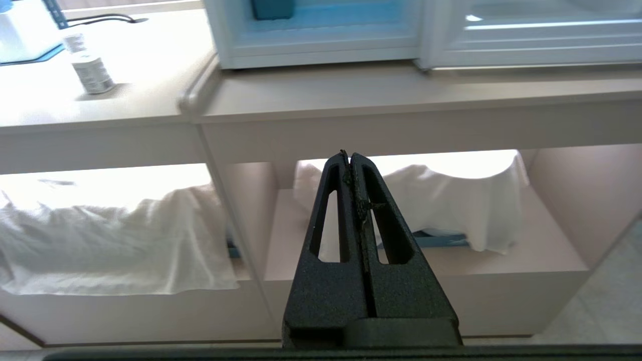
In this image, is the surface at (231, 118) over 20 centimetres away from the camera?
yep

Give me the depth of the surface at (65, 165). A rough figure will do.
approximately 58 centimetres

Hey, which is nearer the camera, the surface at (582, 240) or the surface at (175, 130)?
the surface at (175, 130)

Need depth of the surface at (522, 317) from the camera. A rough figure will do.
approximately 98 centimetres

